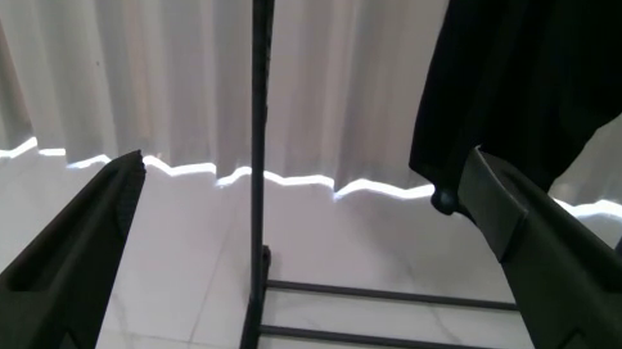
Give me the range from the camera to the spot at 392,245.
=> Roughly 50.0 in
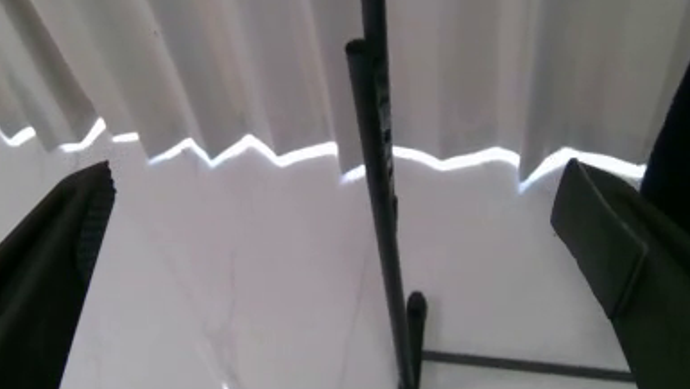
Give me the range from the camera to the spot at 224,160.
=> Roughly 59.9 in
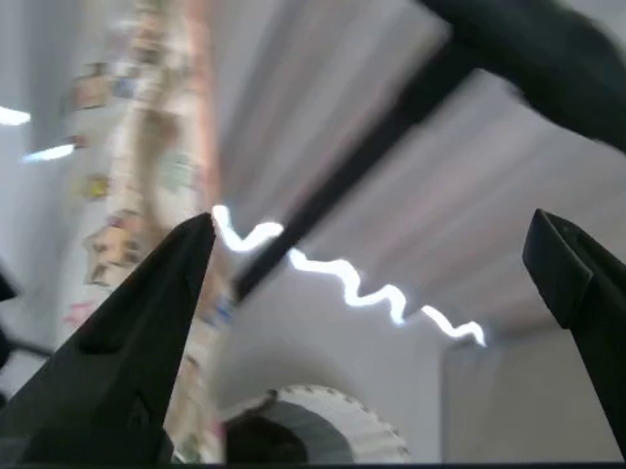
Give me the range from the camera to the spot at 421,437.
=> Roughly 53.1 in
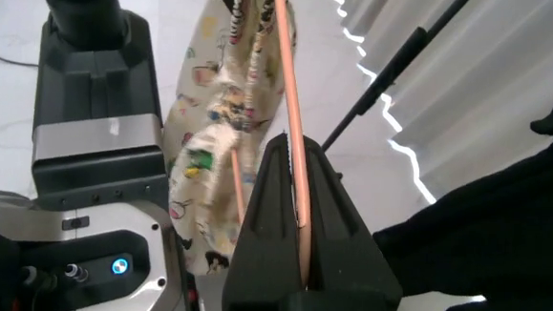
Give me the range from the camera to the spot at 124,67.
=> Roughly 17.4 in
